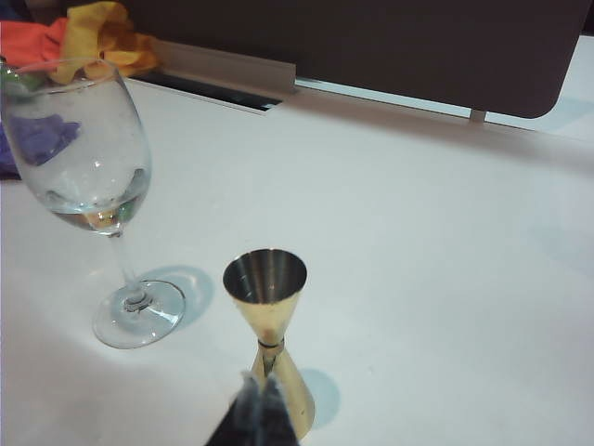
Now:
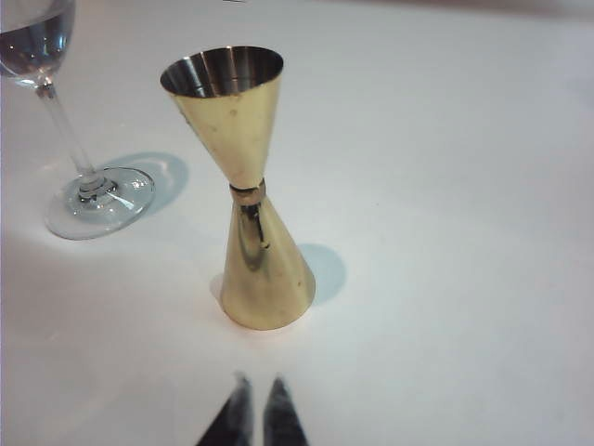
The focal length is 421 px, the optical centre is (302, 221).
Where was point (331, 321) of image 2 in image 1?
[326, 445]
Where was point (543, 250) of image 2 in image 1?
[499, 392]
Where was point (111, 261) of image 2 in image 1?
[148, 372]
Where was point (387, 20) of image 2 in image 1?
[387, 149]
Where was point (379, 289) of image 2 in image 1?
[366, 418]
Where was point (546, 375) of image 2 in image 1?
out of view
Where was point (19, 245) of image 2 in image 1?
[72, 350]
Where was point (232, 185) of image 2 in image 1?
[260, 341]
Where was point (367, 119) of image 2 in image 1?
[364, 248]
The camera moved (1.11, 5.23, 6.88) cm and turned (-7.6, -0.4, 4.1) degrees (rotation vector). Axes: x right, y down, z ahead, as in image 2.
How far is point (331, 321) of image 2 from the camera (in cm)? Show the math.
Same point in image 1: (326, 445)
Lens distortion: small
Without the rotation = (326, 445) rotated by (7.6, 0.4, -4.1) degrees = (341, 376)
Parallax in y = 376 − 321 = 55 px
Pixels from centre = 376 − 221 = 155 px
Depth = (focal length × move down − pixels from centre × move ahead) ÷ parallax = (421 × 5.23 − 155 × 6.88) ÷ 55 = (2201.83 − 1066.4) ÷ 55 = 1135.43 ÷ 55 = 20.6 cm
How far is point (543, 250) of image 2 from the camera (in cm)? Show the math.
Same point in image 1: (499, 392)
Lens distortion: small
Without the rotation = (499, 392) rotated by (7.6, 0.4, -4.1) degrees = (504, 317)
Parallax in y = 317 − 250 = 67 px
Pixels from centre = 317 − 221 = 96 px
Depth = (focal length × move down − pixels from centre × move ahead) ÷ parallax = (421 × 5.23 − 96 × 6.88) ÷ 67 = (2201.83 − 660.48) ÷ 67 = 1541.35 ÷ 67 = 23.0 cm
